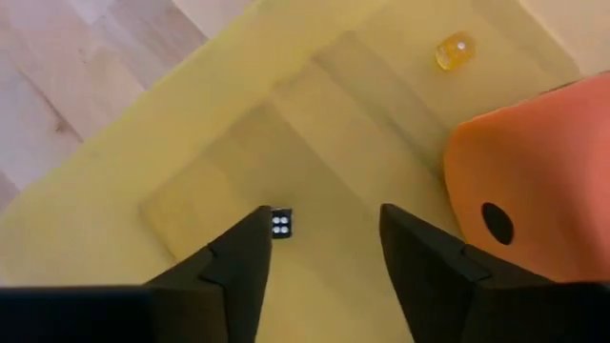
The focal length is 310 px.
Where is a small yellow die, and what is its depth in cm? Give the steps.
Position in the image: (454, 50)
Edges: (446, 38), (463, 63)
Span in pixels = √((463 − 446)² + (63 − 38)²) = 30 px
Actual span ≈ 1.6 cm
Depth = focal length × actual span ÷ span in pixels = 310 × 1.6 ÷ 30 = 16.5 cm
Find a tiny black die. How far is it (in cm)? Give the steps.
Position in the image: (281, 226)
Edges: (282, 208), (282, 237)
Span in pixels = 237 − 208 = 29 px
Actual span ≈ 1.5 cm
Depth = focal length × actual span ÷ span in pixels = 310 × 1.5 ÷ 29 = 16.0 cm
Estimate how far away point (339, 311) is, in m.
0.165
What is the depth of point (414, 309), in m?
0.088
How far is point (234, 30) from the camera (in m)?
0.168
